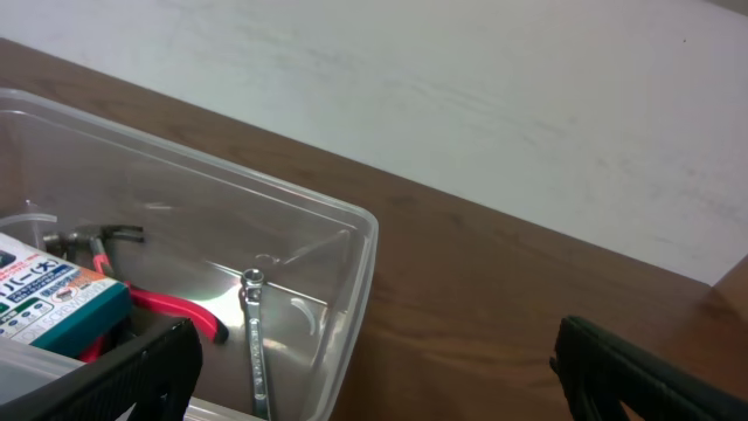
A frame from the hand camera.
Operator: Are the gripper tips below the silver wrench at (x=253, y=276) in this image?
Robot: Yes.
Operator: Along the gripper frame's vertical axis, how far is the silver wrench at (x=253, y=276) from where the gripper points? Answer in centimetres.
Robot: Down: 12.4 cm.
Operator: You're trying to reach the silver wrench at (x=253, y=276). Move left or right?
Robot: Left.
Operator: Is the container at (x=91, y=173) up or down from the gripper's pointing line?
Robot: Down.
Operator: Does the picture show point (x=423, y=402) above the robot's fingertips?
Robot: No.
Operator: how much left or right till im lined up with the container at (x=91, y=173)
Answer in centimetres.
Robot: Left: 23.0 cm.
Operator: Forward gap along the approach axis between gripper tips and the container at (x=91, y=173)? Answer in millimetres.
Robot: Approx. 218 mm.
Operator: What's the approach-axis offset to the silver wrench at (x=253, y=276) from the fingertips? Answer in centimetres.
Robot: Approx. 20.9 cm.
